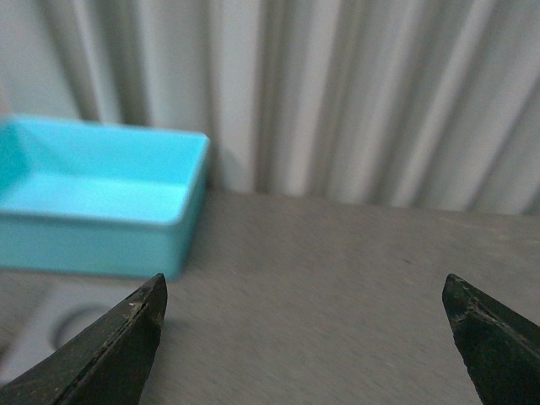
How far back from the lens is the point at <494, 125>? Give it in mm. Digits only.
553
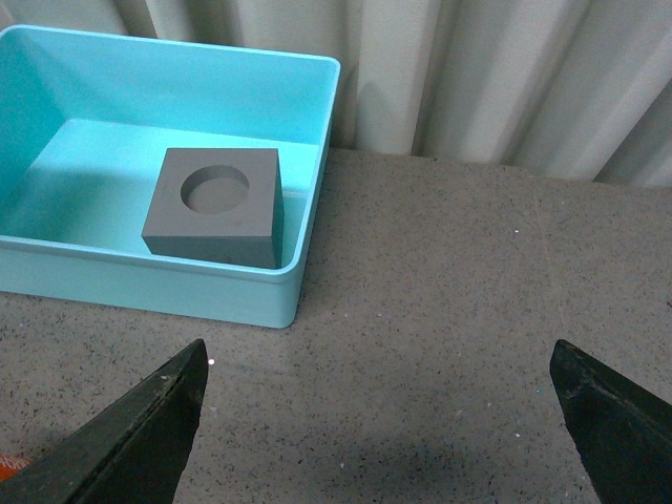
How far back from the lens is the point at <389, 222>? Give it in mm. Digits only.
403
